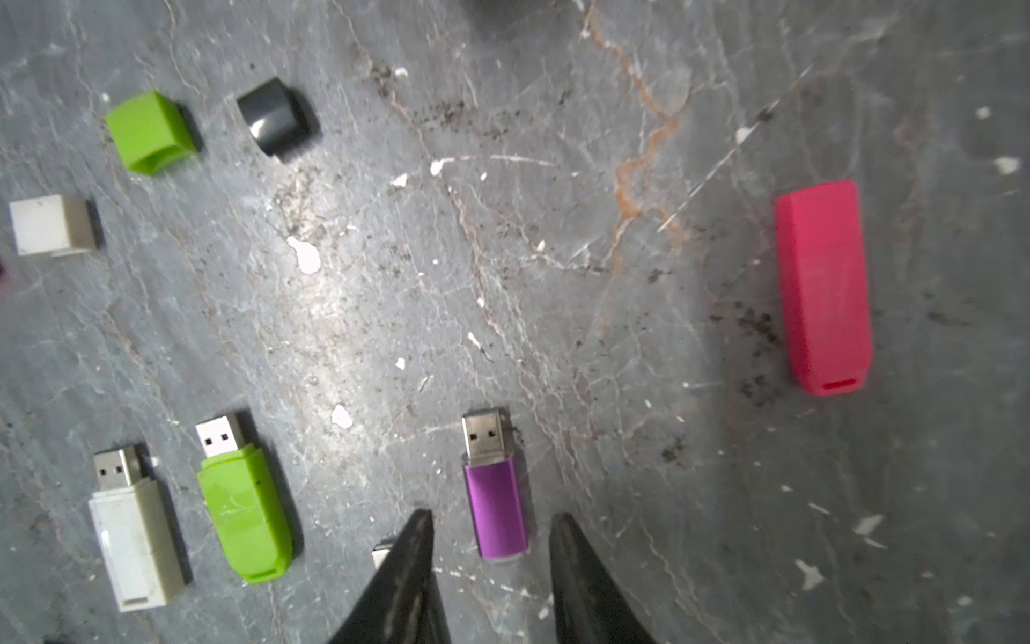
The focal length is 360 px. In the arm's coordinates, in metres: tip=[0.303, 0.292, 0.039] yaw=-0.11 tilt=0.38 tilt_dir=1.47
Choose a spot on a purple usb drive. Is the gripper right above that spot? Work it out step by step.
Purple usb drive: pixel (491, 481)
Where the gripper would land: (500, 482)
Gap right in the image ~ -0.003 m
Gap up in the image ~ 0.000 m
Image right, in the arm's axes = (cos(yaw), sin(yaw)) = (cos(-0.11), sin(-0.11)) = (0.994, -0.110)
Image up, in the arm's axes = (-sin(yaw), cos(yaw)) = (0.110, 0.994)
Move = gap right * image right + gap up * image up = -0.003 * (0.994, -0.110) + 0.000 * (0.110, 0.994) = (-0.003, 0.000) m
Goal = tip + move = (0.303, 0.292) + (-0.003, 0.000) = (0.300, 0.292) m
Length of the move = sqrt((-0.003)**2 + 0.000**2) = 0.003 m
Lined up (within 0.02 m)? 0.003 < 0.02, so yes
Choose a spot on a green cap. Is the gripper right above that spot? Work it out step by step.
Green cap: pixel (152, 137)
Where the gripper would land: (500, 482)
Gap right in the image ~ -0.107 m
Gap up in the image ~ 0.101 m
Image right, in the arm's axes = (cos(yaw), sin(yaw)) = (cos(-0.11), sin(-0.11)) = (0.994, -0.110)
Image up, in the arm's axes = (-sin(yaw), cos(yaw)) = (0.110, 0.994)
Move = gap right * image right + gap up * image up = -0.107 * (0.994, -0.110) + 0.101 * (0.110, 0.994) = (-0.095, 0.112) m
Goal = tip + move = (0.303, 0.292) + (-0.095, 0.112) = (0.208, 0.404) m
Length of the move = sqrt((-0.095)**2 + 0.112**2) = 0.147 m
Lined up (within 0.02 m)? 0.147 >= 0.02, so no
